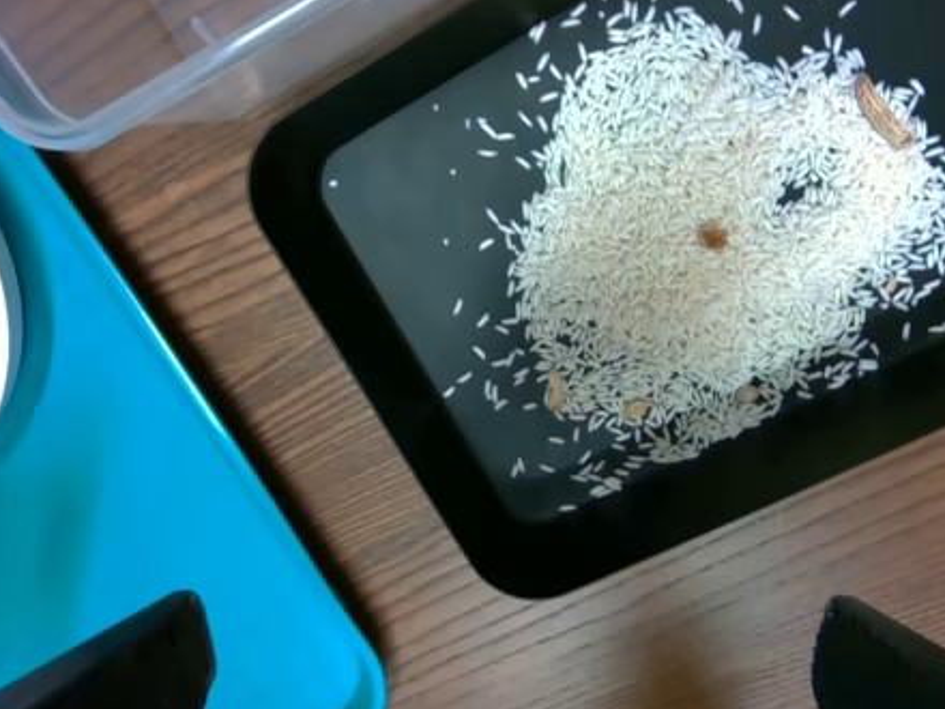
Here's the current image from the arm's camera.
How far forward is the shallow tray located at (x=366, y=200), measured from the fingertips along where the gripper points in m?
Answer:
0.188
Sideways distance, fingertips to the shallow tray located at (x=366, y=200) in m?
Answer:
0.054 to the left
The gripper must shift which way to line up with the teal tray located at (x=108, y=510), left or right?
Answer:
left
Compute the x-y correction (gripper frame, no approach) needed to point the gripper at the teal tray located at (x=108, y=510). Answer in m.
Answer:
0.173 to the left, 0.104 down
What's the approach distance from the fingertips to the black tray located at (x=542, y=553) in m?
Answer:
0.158
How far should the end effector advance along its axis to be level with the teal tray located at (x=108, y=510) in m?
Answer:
0.174
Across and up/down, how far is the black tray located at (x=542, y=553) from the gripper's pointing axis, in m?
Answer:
0.012 to the right, 0.112 down
